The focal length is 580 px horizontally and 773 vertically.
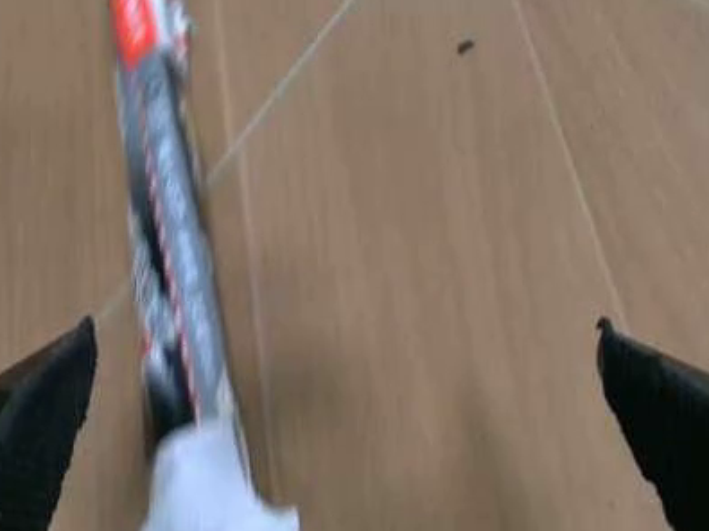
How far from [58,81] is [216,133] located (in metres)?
0.078

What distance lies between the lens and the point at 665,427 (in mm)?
106

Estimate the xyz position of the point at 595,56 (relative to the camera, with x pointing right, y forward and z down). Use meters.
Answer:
(0.117, 0.310, -0.076)

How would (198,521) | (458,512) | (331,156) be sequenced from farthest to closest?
(331,156) → (458,512) → (198,521)

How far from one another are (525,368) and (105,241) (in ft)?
0.576

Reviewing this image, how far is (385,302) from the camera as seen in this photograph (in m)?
0.242

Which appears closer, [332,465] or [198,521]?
[198,521]

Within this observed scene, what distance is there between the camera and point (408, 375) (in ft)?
0.758

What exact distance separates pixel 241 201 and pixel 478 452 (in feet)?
0.406

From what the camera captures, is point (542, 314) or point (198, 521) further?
point (542, 314)

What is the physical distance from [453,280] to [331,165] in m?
0.066

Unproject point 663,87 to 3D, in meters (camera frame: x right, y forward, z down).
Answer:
(0.148, 0.308, -0.064)

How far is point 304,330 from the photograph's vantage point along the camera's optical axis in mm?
232

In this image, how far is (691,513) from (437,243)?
16.2 centimetres

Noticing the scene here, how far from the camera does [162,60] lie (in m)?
0.224

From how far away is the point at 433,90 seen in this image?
290 millimetres

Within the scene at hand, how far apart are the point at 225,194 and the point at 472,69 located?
5.13 inches

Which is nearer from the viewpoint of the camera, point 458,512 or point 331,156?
point 458,512

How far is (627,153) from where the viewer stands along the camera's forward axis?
28.8 centimetres

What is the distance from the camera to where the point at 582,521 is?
218 millimetres

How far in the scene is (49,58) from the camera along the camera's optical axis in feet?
0.878

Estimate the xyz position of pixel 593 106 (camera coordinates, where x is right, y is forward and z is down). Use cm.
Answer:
(11.1, 29.7, -5.5)

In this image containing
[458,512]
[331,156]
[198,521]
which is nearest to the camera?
[198,521]
